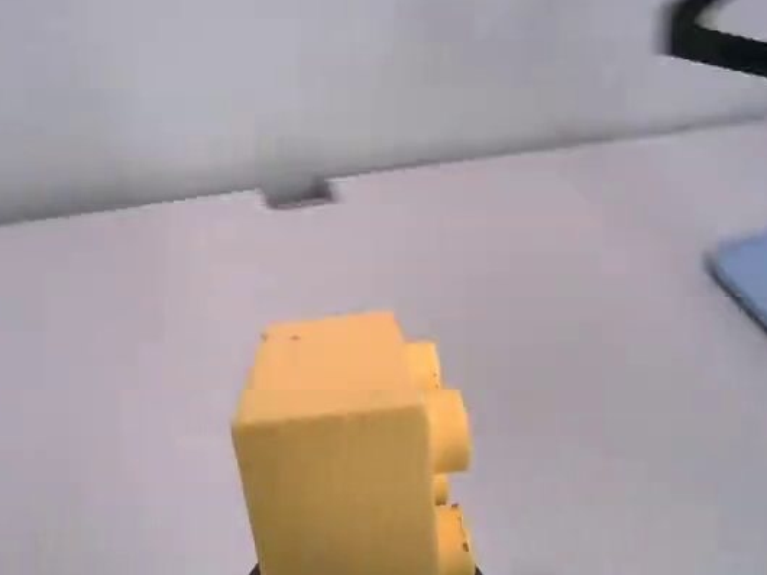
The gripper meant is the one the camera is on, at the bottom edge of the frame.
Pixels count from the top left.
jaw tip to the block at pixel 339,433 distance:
49 mm
